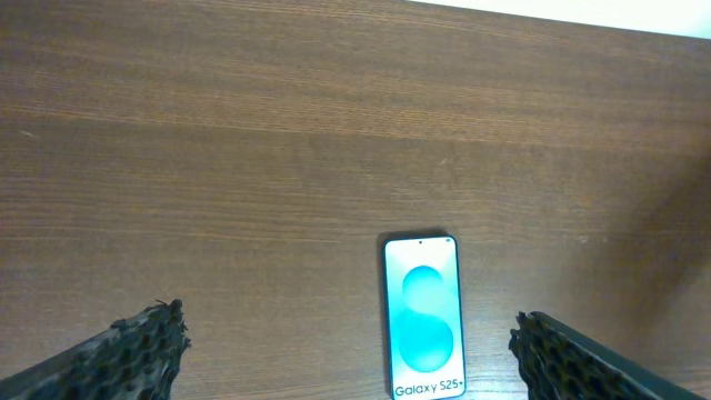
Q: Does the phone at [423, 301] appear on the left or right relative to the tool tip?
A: Right.
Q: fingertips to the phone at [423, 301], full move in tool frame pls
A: 66mm to the right; 170mm down; 201mm forward.
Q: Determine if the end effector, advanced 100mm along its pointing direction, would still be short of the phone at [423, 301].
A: Yes.
